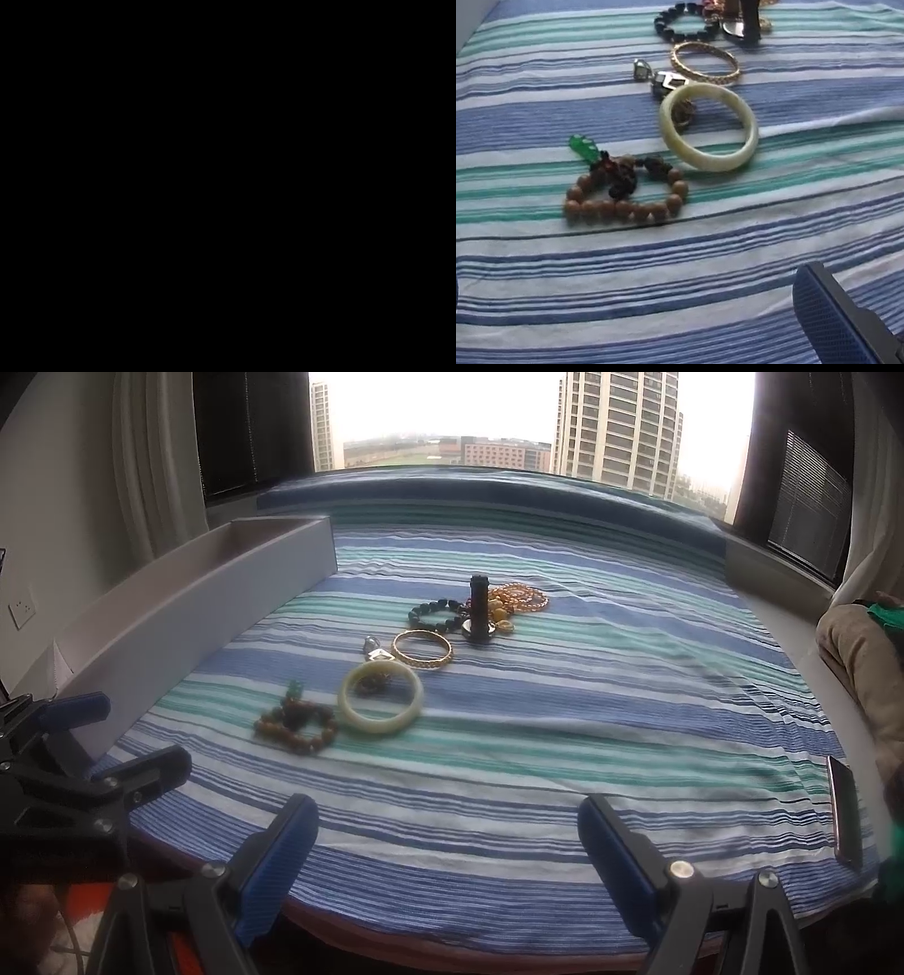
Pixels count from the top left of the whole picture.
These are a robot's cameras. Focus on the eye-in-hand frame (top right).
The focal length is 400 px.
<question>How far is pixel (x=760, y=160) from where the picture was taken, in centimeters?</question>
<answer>29.7 cm</answer>
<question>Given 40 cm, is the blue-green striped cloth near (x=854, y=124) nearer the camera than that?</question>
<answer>yes</answer>
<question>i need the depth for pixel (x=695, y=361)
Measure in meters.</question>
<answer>0.207 m</answer>
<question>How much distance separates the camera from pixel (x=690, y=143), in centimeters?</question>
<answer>30.1 cm</answer>
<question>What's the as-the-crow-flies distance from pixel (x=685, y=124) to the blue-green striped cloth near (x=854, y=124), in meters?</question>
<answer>0.152 m</answer>
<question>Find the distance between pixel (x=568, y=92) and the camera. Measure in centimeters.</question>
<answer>32.6 cm</answer>
